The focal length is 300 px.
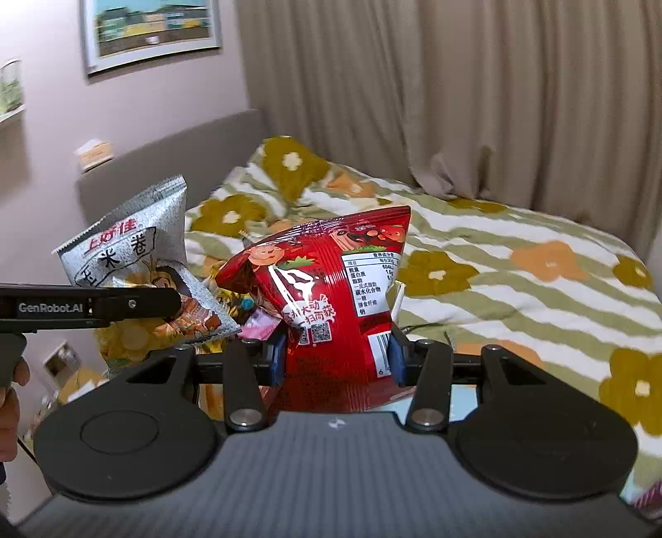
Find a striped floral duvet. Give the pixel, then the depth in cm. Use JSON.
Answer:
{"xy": [496, 265], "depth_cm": 84.7}

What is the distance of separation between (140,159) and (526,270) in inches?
57.80

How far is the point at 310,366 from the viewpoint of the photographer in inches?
4.68

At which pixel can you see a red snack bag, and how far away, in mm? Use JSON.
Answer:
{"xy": [331, 290], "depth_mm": 127}

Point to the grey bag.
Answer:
[124,252]

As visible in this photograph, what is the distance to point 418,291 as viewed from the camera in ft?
2.650

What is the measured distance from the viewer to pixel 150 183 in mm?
1114

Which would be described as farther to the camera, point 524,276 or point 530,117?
point 530,117

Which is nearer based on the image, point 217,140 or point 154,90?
point 154,90

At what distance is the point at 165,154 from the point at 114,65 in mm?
489

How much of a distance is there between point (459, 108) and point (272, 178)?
84.2cm

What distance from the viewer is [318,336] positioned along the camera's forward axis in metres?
0.119

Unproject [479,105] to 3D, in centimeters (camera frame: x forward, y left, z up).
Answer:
(102.8, -58.0, 59.6)

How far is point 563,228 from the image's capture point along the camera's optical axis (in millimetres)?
944

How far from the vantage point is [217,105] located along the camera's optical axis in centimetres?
141.4

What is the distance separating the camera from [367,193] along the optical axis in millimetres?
1266

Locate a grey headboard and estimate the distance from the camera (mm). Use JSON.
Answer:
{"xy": [174, 157], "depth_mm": 1182}

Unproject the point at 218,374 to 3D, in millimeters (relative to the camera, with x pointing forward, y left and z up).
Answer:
(87, 37, -38)

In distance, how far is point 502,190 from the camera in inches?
46.66

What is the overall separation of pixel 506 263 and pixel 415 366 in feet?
2.956

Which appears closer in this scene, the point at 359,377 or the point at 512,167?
the point at 359,377
